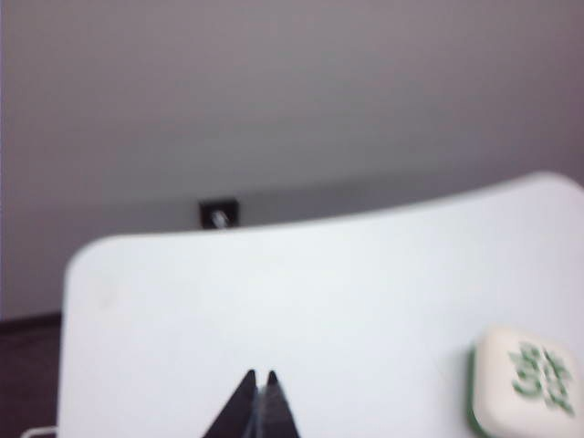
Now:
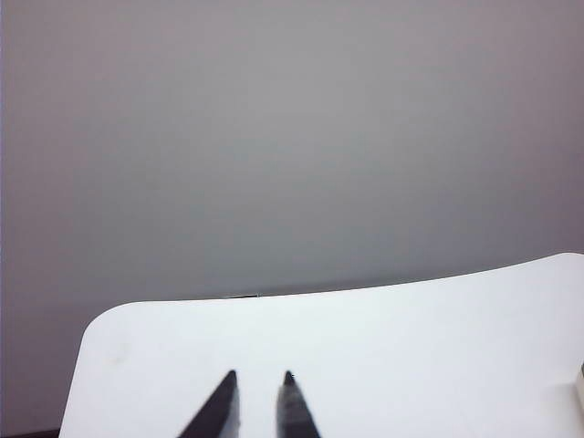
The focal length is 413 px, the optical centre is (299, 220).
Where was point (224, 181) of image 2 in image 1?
[197, 86]
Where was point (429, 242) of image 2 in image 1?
[408, 147]
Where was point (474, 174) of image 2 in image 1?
[464, 79]
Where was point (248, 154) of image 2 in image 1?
[223, 57]
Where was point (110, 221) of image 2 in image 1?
[74, 128]
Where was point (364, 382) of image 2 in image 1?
[342, 319]
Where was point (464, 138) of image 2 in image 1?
[460, 40]
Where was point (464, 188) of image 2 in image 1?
[452, 93]
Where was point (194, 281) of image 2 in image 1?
[171, 186]
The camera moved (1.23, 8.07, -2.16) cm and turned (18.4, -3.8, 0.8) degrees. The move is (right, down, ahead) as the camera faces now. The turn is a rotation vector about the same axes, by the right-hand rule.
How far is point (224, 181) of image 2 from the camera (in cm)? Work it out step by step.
Same point in image 1: (197, 86)
Lens distortion: small
With the camera's turn undone = (197, 86) rotated by (-18.4, 3.8, -0.8) degrees = (229, 225)
Shift in y = 225 - 181 = 44 px
Pixels from centre = 225 - 220 = 5 px
Depth = (focal length * move down - pixels from centre * move ahead) / shift = (413 * 8.07 - 5 * (-2.16)) / 44 = (3332.91 - (-10.8)) / 44 = 3343.71 / 44 = 76.0 cm
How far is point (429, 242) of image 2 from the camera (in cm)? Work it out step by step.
Same point in image 1: (408, 147)
Lens distortion: small
With the camera's turn undone = (408, 147) rotated by (-18.4, 3.8, -0.8) degrees = (437, 279)
Shift in y = 279 - 242 = 37 px
Pixels from centre = 279 - 220 = 59 px
Depth = (focal length * move down - pixels from centre * move ahead) / shift = (413 * 8.07 - 59 * (-2.16)) / 37 = (3332.91 - (-127.44)) / 37 = 3460.35 / 37 = 93.5 cm
